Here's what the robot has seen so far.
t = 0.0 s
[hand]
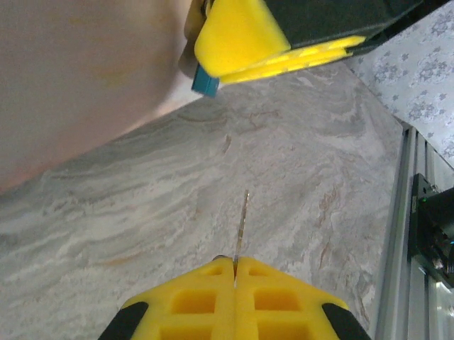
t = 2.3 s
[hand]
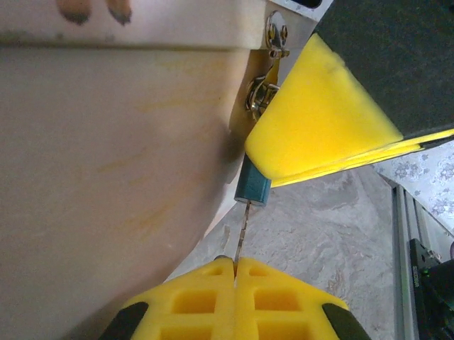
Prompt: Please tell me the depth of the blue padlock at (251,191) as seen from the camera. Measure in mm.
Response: 89mm

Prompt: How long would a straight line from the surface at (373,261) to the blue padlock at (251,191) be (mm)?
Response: 340mm

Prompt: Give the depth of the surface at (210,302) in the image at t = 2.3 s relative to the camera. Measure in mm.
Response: 71mm

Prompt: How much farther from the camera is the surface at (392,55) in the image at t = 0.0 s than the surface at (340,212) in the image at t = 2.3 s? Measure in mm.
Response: 171mm

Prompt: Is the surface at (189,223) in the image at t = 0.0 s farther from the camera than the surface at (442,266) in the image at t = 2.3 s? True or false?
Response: false

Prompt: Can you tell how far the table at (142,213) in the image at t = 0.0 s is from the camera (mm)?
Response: 174mm

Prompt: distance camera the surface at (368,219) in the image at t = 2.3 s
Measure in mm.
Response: 433mm

